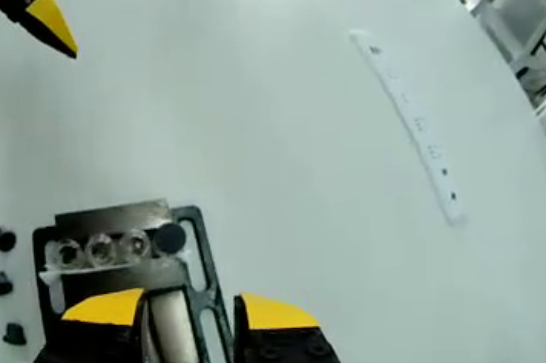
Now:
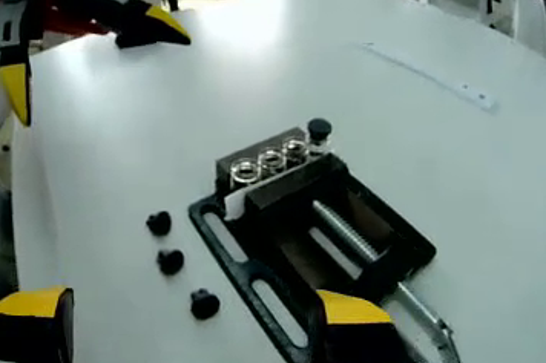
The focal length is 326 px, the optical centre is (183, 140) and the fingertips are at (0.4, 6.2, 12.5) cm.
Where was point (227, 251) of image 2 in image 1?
[50, 298]
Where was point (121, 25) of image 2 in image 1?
[7, 9]
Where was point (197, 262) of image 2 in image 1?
[23, 293]
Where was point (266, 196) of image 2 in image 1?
[83, 286]
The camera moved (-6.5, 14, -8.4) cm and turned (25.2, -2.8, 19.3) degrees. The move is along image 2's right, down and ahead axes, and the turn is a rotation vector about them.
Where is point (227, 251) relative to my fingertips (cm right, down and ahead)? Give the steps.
Match in image 1: (50, 298)
Lens distortion: too large to triangulate
Depth by eye ≈ 22.1 cm
Right of the camera ≈ 3.1 cm
Down from the camera ≈ 8.0 cm
From the fingertips = (right, down, depth) − fingertips = (3.1, 8.0, 22.1) − (0.4, 6.2, 12.5) = (2.7, 1.8, 9.6) cm
Between the fingers? no
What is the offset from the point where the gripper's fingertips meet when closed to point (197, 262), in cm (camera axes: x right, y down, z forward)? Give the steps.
Match in image 1: (23, 293)
Lens distortion: too large to triangulate
Depth by eye ≈ 22.0 cm
Right of the camera ≈ 0.9 cm
Down from the camera ≈ 8.7 cm
From the fingertips = (right, down, depth) − fingertips = (0.9, 8.7, 22.0) − (0.4, 6.2, 12.5) = (0.5, 2.5, 9.5) cm
Between the fingers? no
